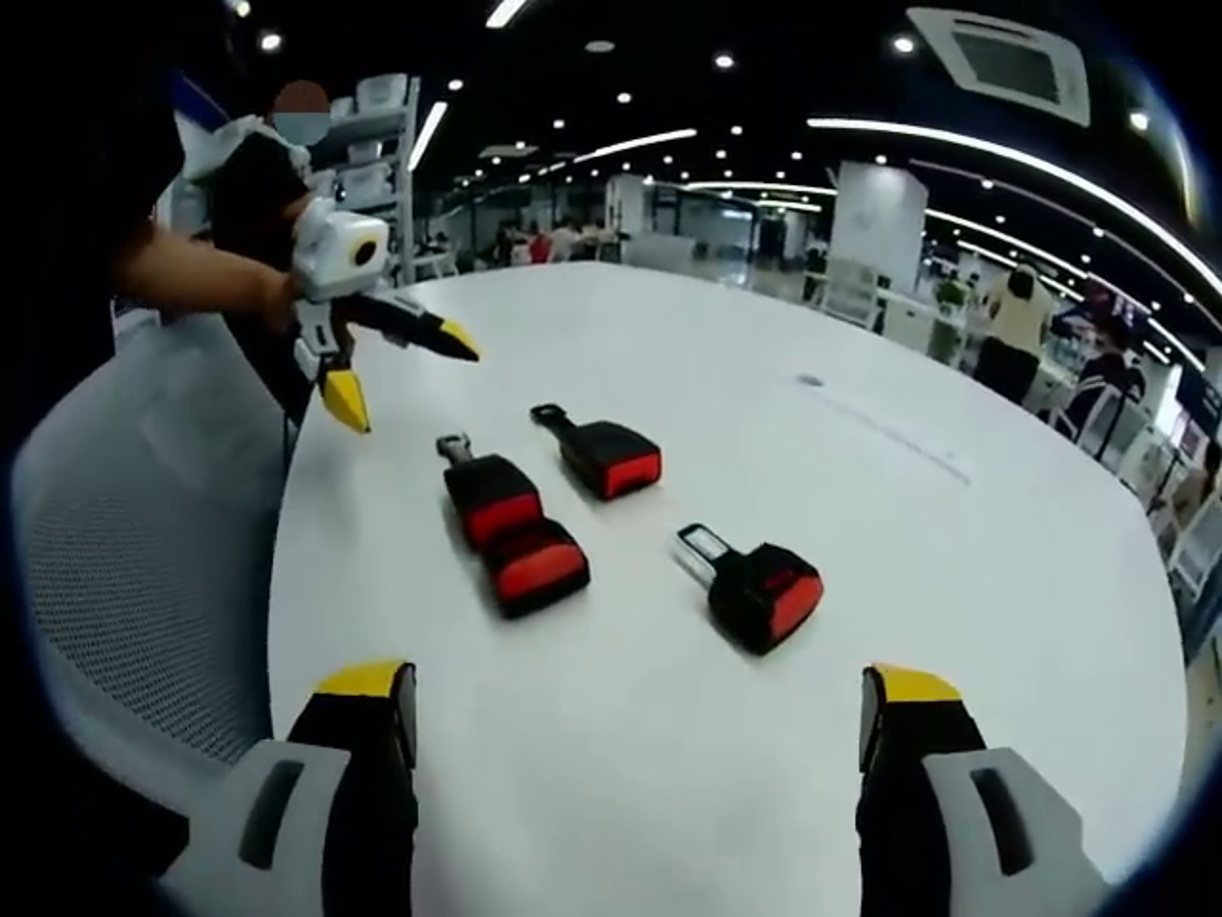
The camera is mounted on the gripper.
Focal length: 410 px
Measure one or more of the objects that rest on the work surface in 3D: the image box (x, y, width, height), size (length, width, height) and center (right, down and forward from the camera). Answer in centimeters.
black red seatbelt buckle: [678, 523, 145, 132]; [9.6, 4.8, 3.0]; [6.6, 6.4, 20.7] cm
black red seatbelt buckle: [481, 518, 109, 101]; [4.9, 3.9, 3.1]; [-4.1, 6.1, 20.6] cm

